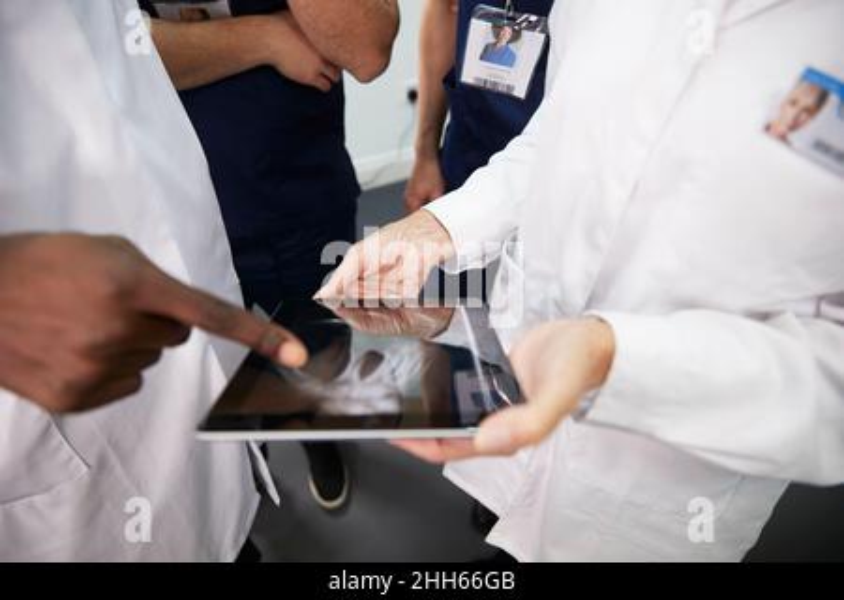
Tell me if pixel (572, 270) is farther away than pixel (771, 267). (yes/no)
Yes.
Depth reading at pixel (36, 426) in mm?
428 millimetres.
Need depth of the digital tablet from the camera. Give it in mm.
451 millimetres.
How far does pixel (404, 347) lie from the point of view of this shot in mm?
478 millimetres.
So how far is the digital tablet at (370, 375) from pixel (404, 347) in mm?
42 millimetres.
